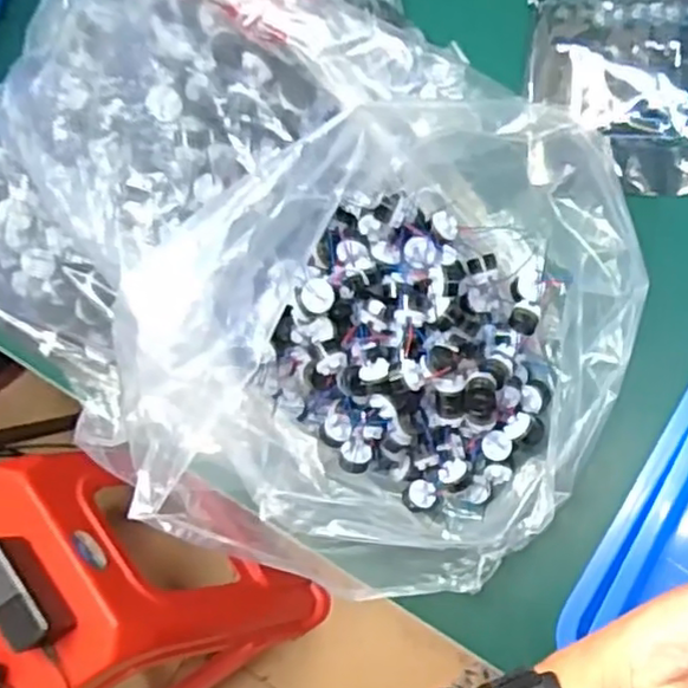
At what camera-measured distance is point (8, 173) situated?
2.186 feet

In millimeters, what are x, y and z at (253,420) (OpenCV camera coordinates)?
(-55, 58, 534)

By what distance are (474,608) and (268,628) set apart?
81.6 centimetres

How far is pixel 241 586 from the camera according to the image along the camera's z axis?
1.204m

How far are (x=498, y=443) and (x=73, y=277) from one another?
0.318m

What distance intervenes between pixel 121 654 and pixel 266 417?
0.575 metres

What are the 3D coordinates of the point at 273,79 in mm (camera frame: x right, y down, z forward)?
(-34, -161, 567)

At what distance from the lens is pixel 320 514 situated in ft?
1.723

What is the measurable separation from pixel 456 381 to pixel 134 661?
71.0 centimetres

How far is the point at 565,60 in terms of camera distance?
575 millimetres

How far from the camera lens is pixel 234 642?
1.221 metres

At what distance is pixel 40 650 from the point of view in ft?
3.085

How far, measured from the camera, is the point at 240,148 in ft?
1.724

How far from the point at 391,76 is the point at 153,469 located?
1.020ft

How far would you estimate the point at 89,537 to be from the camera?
3.400ft

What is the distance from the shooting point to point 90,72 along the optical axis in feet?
2.154

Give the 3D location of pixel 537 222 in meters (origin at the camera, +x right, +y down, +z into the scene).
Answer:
(0.150, -0.087, 0.576)
